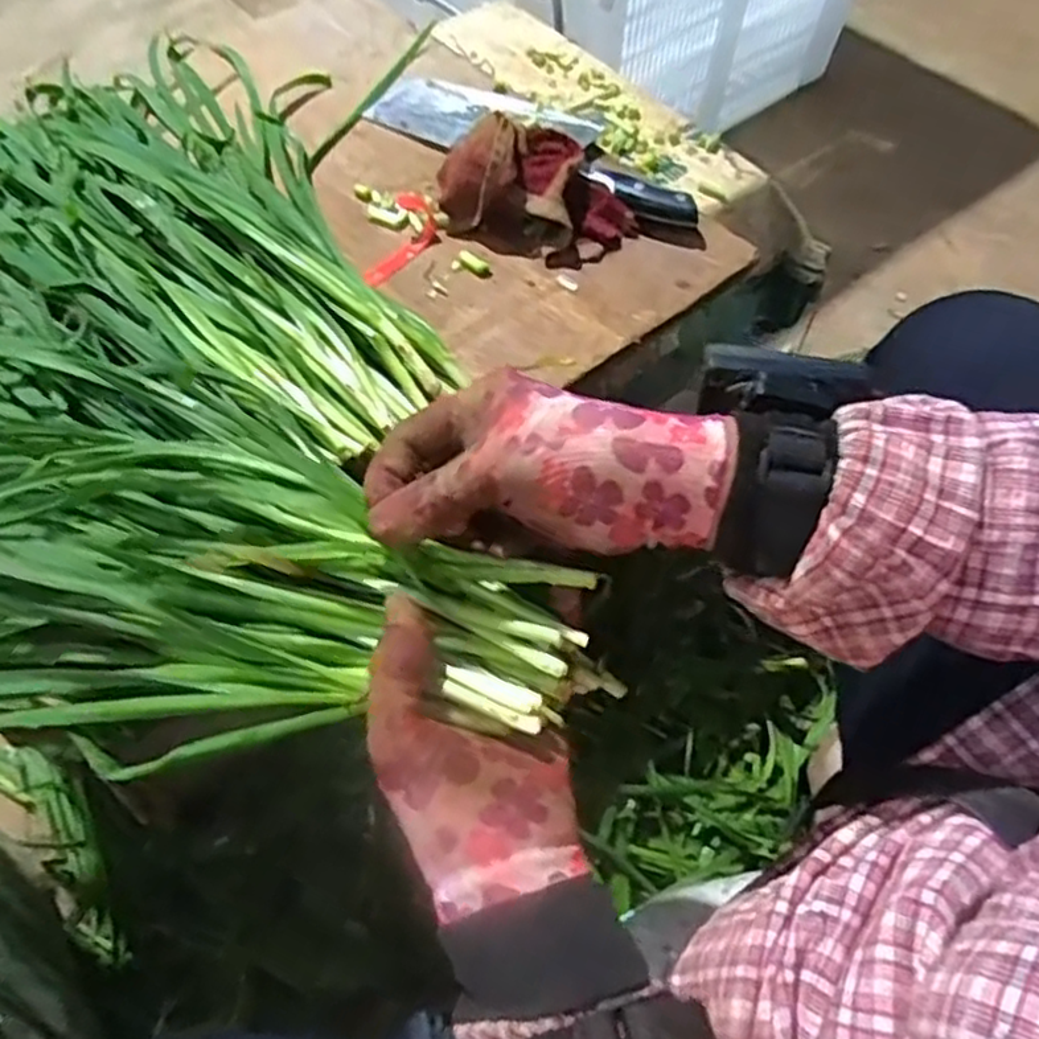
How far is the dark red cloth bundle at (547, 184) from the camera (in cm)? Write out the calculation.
Endpoints: (437, 172), (637, 236)
Physical size ≈ 14.0 cm
Size in pixels = √((637 − 437)² + (236 − 172)²) = 210 px
Focal length ≈ 830 px
Depth = focal length × physical size / size in pixels = 830 × 14.0 / 210 = 55.3 cm
